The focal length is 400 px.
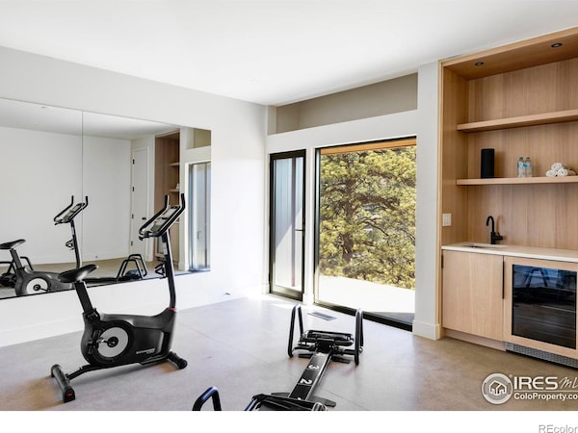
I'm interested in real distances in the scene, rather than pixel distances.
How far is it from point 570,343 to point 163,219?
351 cm

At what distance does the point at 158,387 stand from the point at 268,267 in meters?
3.05

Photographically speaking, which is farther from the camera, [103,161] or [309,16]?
[103,161]

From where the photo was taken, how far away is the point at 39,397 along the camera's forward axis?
2.74 meters

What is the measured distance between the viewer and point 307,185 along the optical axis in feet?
17.3

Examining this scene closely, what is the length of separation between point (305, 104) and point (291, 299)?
9.27 ft

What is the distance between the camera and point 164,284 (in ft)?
15.8

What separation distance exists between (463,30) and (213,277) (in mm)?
3868

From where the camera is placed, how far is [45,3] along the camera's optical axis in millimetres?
2833

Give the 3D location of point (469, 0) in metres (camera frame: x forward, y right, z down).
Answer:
(2.70, 1.21, -1.45)

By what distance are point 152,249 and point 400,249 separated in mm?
3594

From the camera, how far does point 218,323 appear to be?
4.37m

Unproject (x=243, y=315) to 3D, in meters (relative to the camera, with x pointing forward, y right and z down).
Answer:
(4.70, -0.53, 1.15)

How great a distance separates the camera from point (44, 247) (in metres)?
3.96

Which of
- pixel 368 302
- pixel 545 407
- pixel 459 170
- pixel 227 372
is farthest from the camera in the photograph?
pixel 368 302

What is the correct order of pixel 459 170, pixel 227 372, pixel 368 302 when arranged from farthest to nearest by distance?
pixel 368 302, pixel 459 170, pixel 227 372

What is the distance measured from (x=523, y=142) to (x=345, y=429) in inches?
127

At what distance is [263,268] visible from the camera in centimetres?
585

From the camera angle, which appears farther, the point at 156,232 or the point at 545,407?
the point at 156,232

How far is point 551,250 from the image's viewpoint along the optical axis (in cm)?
358

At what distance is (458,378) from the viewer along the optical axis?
120 inches

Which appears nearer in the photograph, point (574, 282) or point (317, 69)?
point (574, 282)

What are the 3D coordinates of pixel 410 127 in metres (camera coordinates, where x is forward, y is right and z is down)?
(4.17, 1.26, -0.92)
